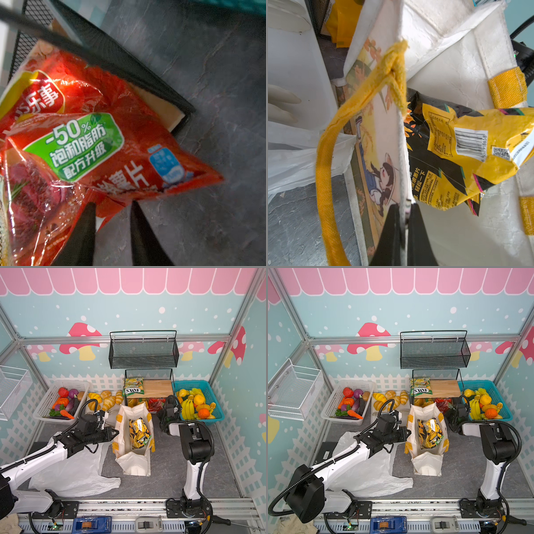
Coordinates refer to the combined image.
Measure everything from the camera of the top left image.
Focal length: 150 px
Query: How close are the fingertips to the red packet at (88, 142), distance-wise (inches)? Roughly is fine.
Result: The fingertips are 2 inches from the red packet at (88, 142).
